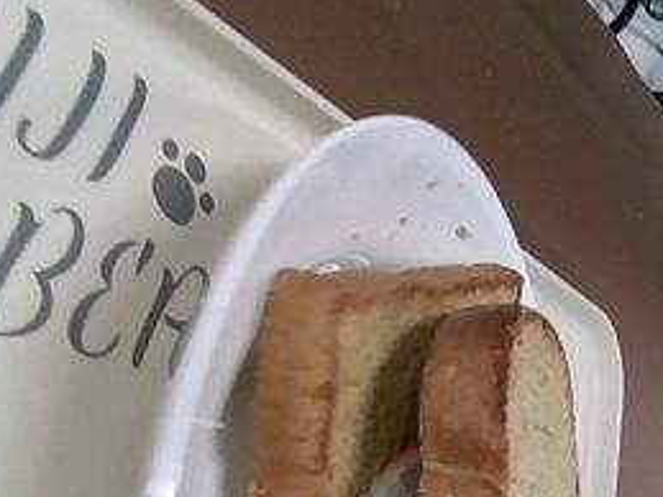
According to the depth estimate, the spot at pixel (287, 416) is 19.9 cm from the camera.
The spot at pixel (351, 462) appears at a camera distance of 20.1 cm.
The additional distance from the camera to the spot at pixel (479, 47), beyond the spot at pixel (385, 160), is 13.3 cm.
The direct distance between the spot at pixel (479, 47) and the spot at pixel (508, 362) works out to 21.2 cm.
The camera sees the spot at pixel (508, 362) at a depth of 18.9 cm.
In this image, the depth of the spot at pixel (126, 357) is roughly 22.6 cm.
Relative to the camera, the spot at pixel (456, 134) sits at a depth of 35.8 cm.
